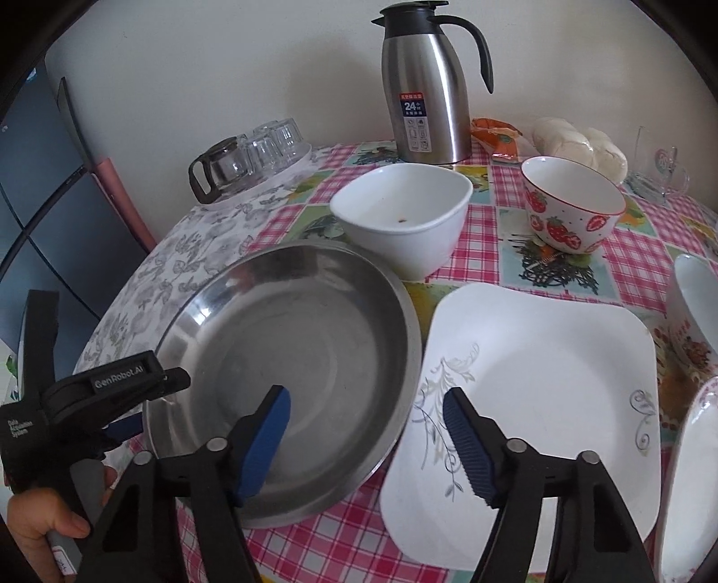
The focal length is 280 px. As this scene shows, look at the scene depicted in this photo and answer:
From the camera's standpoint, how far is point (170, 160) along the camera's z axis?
694mm

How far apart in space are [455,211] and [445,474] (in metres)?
0.167

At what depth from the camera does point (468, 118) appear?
32.6 cm

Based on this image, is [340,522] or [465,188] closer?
[340,522]

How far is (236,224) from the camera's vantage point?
387 mm

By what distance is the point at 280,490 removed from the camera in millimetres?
144

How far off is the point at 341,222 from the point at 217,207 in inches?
15.57

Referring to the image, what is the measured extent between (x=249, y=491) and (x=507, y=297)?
0.173 meters

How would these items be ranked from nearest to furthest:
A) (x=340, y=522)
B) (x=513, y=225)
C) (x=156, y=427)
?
(x=340, y=522) → (x=156, y=427) → (x=513, y=225)

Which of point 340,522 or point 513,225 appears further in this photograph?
point 513,225

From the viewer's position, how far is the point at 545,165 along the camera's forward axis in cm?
21.2

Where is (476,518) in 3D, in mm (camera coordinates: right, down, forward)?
(58, 105, 106)

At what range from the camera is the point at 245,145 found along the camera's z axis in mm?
416

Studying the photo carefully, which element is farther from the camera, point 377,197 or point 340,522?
point 377,197

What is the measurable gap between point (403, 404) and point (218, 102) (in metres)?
0.829

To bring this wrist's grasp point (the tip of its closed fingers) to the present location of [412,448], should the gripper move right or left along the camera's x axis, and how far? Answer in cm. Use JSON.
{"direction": "right", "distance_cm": 2.4}

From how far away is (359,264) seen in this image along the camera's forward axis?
8.43 inches

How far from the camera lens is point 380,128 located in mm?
484

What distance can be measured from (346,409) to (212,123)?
2.732ft

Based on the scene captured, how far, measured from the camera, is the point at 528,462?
62 mm

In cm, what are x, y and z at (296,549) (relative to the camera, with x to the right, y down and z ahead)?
(-4.0, 13.9, 11.7)

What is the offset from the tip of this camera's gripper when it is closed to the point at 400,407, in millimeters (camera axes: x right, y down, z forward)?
(18, 10, 5)

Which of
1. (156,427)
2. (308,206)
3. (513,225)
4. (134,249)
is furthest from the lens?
(134,249)

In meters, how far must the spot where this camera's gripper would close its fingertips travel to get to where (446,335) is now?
0.063

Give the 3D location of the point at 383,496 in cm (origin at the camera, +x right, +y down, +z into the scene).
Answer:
(0.9, 8.4, 10.9)

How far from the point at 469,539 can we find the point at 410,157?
458 mm

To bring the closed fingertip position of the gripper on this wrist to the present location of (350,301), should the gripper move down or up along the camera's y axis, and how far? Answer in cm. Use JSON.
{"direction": "up", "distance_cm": 4.9}
